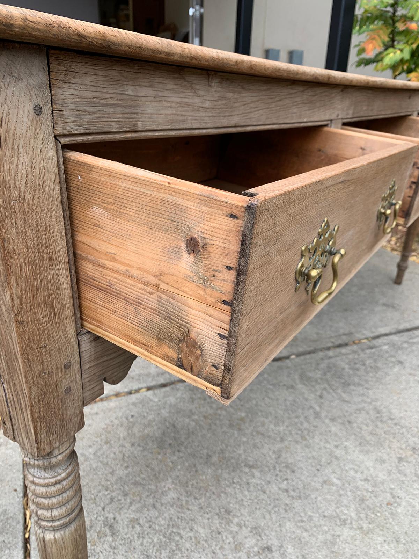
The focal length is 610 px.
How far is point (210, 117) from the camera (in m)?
0.598
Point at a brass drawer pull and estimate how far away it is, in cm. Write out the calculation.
Position in the image: (320, 262)
Endpoints: (311, 302), (326, 217)
Size in the image = √((326 - 311)² + (302 - 217)²) = 86 px
Physical size ≈ 8.0 cm
Depth = focal length · physical size / size in the image = 610 · 8.0 / 86 = 56.7 cm
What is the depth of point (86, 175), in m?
0.496
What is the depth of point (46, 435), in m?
0.566
